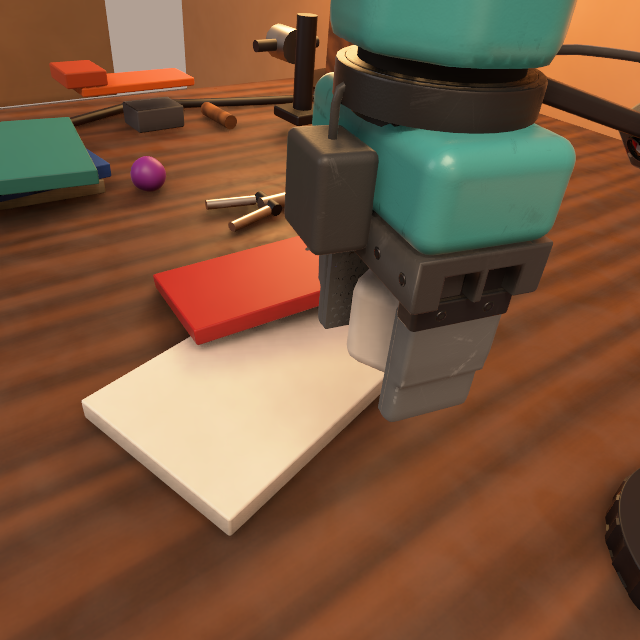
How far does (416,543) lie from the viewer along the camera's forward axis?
0.350 m

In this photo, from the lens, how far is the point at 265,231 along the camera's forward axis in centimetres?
66.6

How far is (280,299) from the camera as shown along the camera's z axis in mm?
484

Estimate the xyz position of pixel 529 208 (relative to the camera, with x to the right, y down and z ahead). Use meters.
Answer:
(0.065, -0.034, 0.174)

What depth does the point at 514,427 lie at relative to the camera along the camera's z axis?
0.437m

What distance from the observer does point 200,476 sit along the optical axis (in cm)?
35.7

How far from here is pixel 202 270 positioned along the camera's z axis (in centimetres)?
54.7

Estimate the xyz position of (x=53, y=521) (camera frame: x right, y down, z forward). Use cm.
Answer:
(-16.3, 12.3, 34.4)

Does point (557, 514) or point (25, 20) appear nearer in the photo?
point (557, 514)

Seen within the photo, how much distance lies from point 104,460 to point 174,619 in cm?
12.4

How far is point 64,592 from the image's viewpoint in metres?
0.310

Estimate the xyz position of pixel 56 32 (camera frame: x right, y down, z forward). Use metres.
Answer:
(-1.548, -1.690, 3.311)

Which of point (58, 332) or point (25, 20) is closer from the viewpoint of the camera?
point (58, 332)

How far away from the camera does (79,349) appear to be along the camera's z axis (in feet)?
1.551

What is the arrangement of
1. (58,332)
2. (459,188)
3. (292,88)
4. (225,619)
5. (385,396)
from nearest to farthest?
(459,188), (385,396), (225,619), (58,332), (292,88)

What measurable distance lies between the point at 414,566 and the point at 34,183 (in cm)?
55.3

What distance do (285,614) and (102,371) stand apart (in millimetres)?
244

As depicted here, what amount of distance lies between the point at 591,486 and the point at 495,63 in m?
0.337

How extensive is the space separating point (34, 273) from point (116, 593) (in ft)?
1.180

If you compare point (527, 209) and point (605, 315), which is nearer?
point (527, 209)

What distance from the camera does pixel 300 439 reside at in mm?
387

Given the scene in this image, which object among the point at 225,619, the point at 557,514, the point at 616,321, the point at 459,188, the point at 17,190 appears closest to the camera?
the point at 459,188

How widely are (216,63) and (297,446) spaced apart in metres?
2.193
